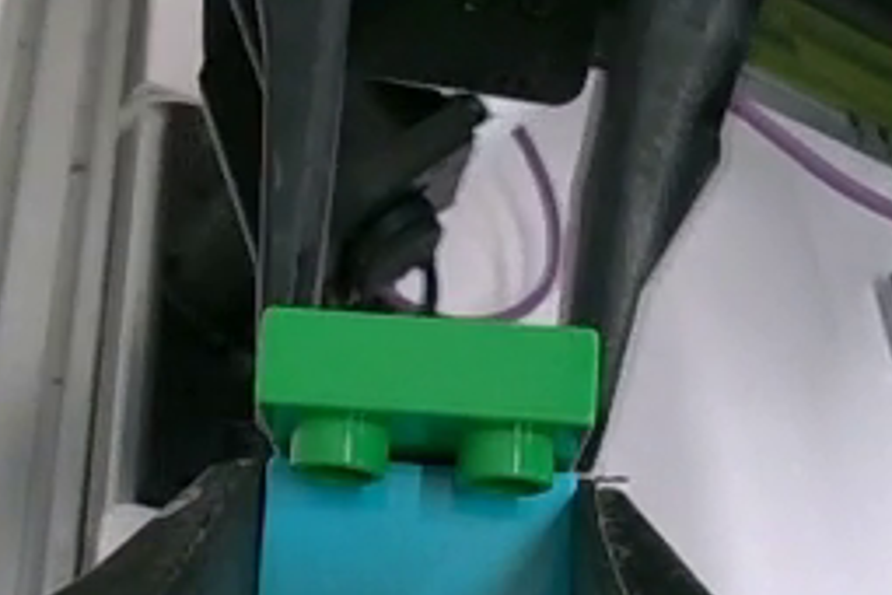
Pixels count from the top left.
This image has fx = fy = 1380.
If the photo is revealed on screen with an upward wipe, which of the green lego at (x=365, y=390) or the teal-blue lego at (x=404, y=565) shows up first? the teal-blue lego
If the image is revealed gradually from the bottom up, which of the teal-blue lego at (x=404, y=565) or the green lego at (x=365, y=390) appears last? the green lego
